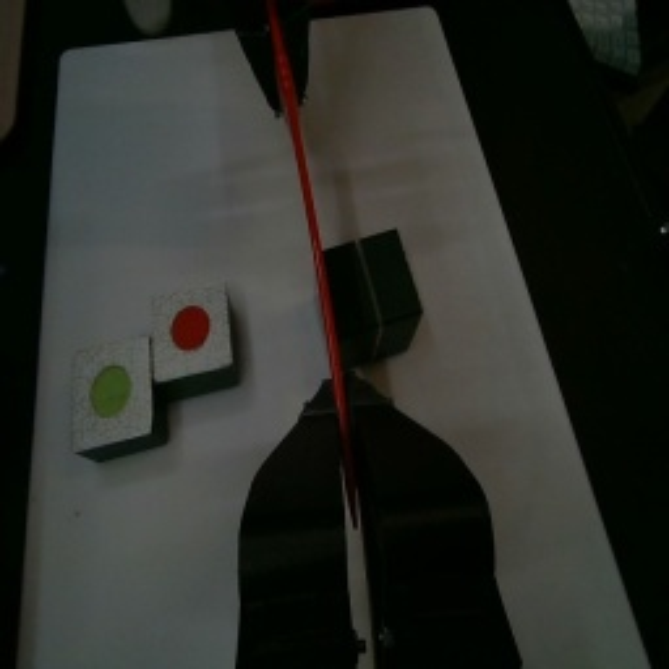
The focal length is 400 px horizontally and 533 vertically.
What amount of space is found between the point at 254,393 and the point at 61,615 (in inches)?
3.84

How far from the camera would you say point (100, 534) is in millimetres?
165

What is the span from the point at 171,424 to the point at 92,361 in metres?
0.04

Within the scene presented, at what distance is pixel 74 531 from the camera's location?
0.537ft

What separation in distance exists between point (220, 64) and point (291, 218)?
0.09 m

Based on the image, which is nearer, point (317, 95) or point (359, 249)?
point (359, 249)

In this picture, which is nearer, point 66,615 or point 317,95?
point 66,615

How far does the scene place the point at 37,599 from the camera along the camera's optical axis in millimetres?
156

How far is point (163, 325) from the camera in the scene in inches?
6.67

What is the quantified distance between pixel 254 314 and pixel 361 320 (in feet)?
0.20

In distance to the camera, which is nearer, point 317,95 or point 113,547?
point 113,547

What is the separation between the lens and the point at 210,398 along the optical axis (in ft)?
0.59

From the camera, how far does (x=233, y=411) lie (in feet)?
0.59

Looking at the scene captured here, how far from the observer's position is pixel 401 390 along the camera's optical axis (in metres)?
0.19

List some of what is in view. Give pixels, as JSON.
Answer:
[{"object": "dark block", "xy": [380, 291]}]

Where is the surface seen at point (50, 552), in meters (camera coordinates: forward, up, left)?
(0.161, -0.064, 0.115)

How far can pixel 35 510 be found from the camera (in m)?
0.17

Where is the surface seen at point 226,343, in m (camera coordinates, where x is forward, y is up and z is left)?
(0.168, -0.001, 0.045)
